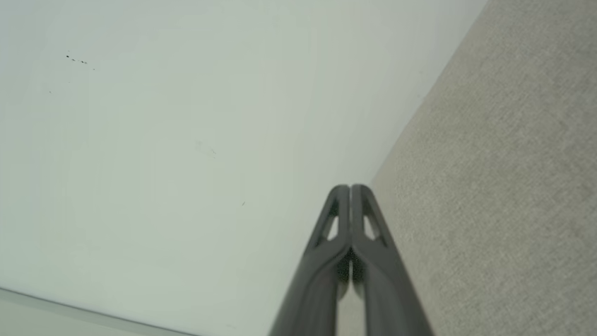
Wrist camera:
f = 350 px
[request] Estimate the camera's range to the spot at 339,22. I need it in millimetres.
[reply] 537 millimetres
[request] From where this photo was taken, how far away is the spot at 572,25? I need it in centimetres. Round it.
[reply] 19 centimetres
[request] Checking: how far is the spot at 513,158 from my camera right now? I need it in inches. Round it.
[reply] 8 inches
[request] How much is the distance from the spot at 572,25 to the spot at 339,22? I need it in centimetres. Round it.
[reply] 38 centimetres
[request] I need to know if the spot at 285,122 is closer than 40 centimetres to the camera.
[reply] no
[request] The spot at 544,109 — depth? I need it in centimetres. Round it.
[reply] 19 centimetres
